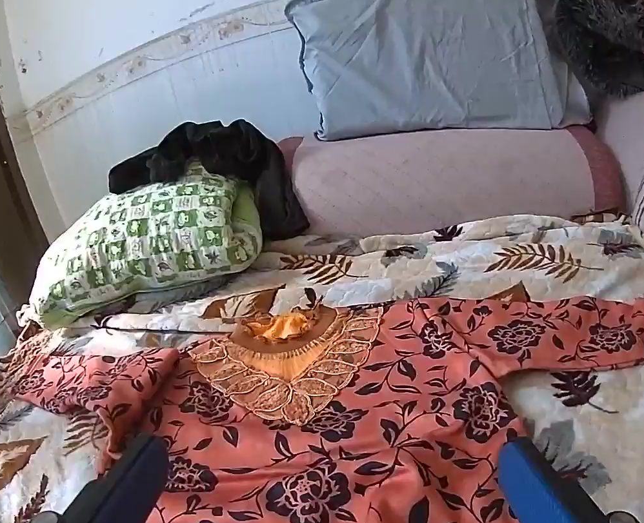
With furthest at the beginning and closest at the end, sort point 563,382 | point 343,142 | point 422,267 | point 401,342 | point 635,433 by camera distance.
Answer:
point 343,142, point 422,267, point 401,342, point 563,382, point 635,433

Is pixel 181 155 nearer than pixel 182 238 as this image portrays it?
No

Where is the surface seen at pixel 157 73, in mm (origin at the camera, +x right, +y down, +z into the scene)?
(-456, -545, 962)

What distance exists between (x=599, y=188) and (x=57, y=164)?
5.085ft

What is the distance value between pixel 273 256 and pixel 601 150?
0.758 m

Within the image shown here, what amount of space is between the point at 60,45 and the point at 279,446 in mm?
1322

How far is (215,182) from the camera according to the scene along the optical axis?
77.2cm

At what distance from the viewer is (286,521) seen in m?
0.276

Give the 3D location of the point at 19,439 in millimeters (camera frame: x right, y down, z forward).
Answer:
(-471, 250, 430)

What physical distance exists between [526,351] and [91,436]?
564 mm

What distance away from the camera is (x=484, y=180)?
0.721 meters

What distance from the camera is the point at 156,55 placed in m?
0.939

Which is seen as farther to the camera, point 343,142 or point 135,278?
point 343,142

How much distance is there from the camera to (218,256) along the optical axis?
0.680 meters

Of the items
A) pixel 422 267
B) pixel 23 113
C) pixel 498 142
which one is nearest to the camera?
pixel 422 267

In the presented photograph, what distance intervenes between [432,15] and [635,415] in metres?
0.842

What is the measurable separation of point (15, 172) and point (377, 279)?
1.215 m

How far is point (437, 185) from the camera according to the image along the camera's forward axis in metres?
0.737

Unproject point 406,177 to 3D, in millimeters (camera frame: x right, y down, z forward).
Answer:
(163, -166, 750)

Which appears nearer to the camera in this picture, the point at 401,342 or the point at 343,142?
the point at 401,342

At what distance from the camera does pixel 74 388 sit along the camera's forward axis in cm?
52.6

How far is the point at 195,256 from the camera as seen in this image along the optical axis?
2.222ft

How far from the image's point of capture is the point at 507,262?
2.048 feet
